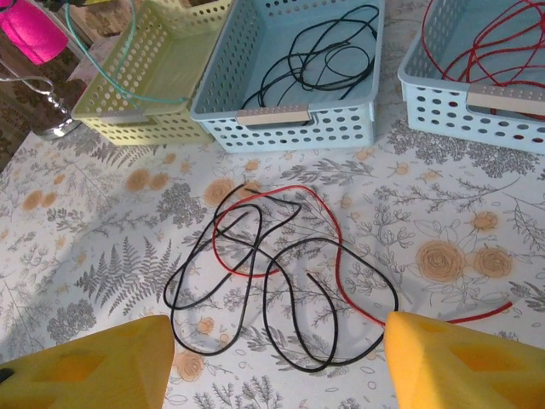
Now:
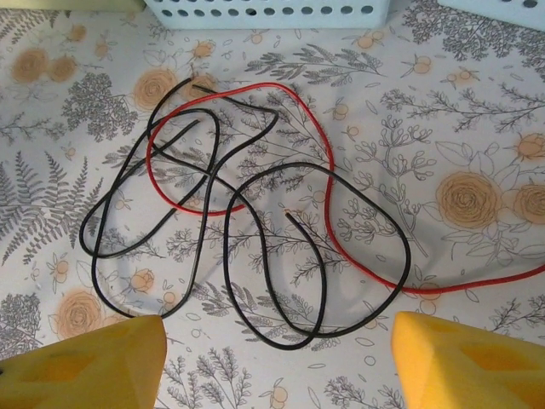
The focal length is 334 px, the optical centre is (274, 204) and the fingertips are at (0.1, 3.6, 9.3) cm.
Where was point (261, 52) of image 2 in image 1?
[291, 165]
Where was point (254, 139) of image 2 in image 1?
[285, 223]
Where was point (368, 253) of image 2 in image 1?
[368, 302]
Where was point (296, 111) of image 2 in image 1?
[315, 203]
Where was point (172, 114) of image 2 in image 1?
[230, 208]
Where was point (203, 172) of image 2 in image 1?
[250, 246]
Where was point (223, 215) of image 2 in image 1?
[263, 277]
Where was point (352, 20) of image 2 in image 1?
[350, 142]
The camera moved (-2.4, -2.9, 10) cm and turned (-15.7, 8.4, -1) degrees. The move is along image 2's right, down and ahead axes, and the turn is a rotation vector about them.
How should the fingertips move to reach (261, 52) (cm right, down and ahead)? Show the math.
Same point in image 1: (291, 165)
Lens distortion: small
With the camera's turn undone = (291, 165) rotated by (15.7, -8.4, 1) degrees = (243, 66)
Parallax in x = 243 − 261 = -18 px
Pixels from centre = 243 − 274 = -31 px
Depth = (focal length × move right − pixels from centre × move ahead) / parallax = (334 × (-2.4) − (-31) × 10) / (-18) = (-801.6 − (-310)) / (-18) = -491.6 / (-18) = 27.3 cm
Right of the camera = (x − centre x) × depth / focal length = (261 − 274) × 27.3 / 334 = -1.1 cm
Down from the camera = (y − centre y) × depth / focal length = (52 − 204) × 27.3 / 334 = -12.4 cm
Offset = (right, down, depth) − fingertips = (-1.1, -12.4, 27.3) − (0.1, 3.6, 9.3) = (-1.2, -16.0, 18.0) cm
Would the fingertips close on that exact spot? no
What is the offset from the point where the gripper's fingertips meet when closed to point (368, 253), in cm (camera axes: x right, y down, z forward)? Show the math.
Same point in image 1: (368, 302)
Lens distortion: small
With the camera's turn undone = (368, 302) rotated by (15.7, -8.4, 1) degrees = (313, 207)
Parallax in x = 313 − 368 = -55 px
Pixels from centre = 313 − 274 = 39 px
Depth = (focal length × move right − pixels from centre × move ahead) / parallax = (334 × (-2.4) − 39 × 10) / (-55) = (-801.6 − 390) / (-55) = -1191.6 / (-55) = 21.7 cm
Right of the camera = (x − centre x) × depth / focal length = (368 − 274) × 21.7 / 334 = 6.1 cm
Down from the camera = (y − centre y) × depth / focal length = (253 − 204) × 21.7 / 334 = 3.2 cm
Offset = (right, down, depth) − fingertips = (6.1, 3.2, 21.7) − (0.1, 3.6, 9.3) = (6.0, -0.4, 12.4) cm
Would the fingertips close on that exact spot? no
